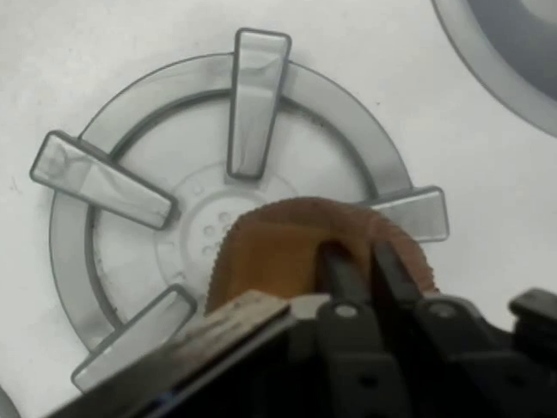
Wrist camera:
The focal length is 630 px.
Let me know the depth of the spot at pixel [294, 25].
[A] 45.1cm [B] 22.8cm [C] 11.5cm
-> B
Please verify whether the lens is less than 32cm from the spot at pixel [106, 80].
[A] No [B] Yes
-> B
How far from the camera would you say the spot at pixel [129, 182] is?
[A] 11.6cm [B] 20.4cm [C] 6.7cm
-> B
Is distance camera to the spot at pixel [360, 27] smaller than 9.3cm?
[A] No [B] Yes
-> A
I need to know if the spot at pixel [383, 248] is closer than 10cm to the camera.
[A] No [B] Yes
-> A
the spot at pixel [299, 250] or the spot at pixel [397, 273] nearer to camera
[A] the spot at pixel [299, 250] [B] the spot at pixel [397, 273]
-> B
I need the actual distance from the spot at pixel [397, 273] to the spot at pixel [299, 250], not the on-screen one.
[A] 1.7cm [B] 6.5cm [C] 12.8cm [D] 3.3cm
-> D
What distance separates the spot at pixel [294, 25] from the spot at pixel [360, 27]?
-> 2.4cm
